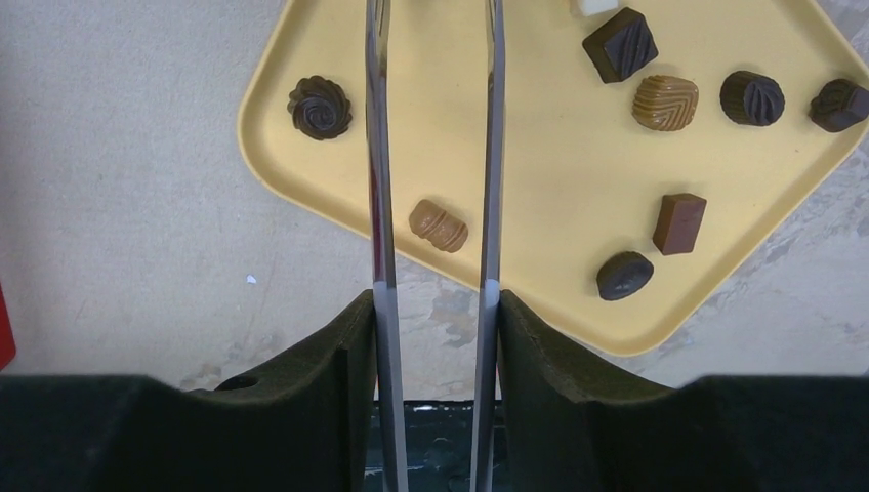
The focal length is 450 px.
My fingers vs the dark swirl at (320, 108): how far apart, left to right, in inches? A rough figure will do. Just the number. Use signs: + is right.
-2
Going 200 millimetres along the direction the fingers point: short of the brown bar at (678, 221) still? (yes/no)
No.
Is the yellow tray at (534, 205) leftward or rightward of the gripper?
right
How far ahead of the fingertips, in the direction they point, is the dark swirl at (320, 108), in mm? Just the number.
94
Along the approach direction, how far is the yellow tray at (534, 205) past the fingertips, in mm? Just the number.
103
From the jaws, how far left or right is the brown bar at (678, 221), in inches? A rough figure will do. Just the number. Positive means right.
6
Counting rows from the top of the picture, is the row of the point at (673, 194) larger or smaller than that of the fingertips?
Smaller.
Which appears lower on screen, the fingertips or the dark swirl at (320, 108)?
The fingertips.
